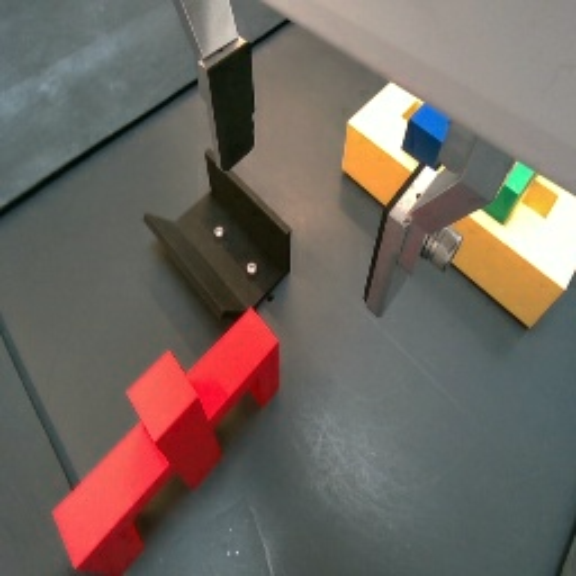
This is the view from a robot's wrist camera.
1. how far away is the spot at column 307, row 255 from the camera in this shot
36.8 cm
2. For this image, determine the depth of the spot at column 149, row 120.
46.3 cm
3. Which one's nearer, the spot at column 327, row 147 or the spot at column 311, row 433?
the spot at column 311, row 433
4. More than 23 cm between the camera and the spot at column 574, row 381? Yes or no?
yes
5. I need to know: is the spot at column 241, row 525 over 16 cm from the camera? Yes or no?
yes
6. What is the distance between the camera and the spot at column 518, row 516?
26.3 cm
